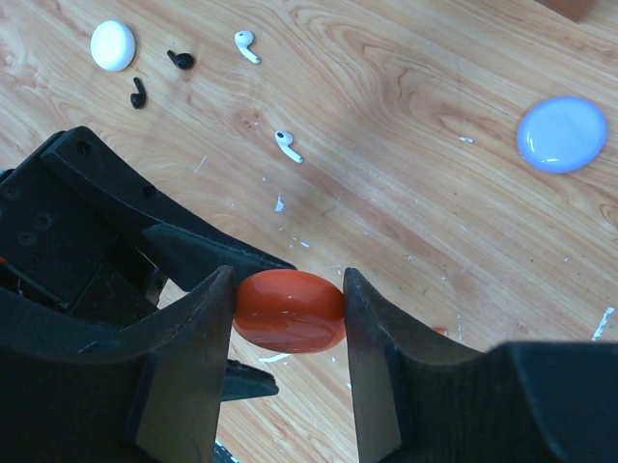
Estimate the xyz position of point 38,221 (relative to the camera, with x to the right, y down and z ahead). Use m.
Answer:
(-0.108, -0.003, 0.150)

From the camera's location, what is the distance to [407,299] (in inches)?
11.67

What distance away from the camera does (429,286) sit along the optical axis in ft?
0.952

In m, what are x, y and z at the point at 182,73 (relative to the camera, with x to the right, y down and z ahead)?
(-0.122, -0.154, 0.370)

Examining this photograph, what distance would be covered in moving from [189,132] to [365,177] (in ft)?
0.596

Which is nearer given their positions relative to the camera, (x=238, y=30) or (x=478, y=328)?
(x=478, y=328)

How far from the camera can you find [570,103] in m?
0.238

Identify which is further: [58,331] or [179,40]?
[179,40]

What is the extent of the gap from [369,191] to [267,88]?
0.132 metres

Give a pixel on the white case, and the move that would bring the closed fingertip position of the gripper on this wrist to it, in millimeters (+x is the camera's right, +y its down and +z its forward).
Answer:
(112, 45), offset (-192, -207, 231)

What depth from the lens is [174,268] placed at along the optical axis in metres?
0.188

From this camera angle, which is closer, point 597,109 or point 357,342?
point 357,342

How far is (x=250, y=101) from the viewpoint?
34.3 cm

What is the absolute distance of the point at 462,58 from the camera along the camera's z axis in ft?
0.913

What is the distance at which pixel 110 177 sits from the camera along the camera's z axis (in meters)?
0.162

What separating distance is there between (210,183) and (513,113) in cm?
26.1

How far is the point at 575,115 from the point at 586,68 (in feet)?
0.139

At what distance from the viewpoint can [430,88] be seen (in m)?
0.287
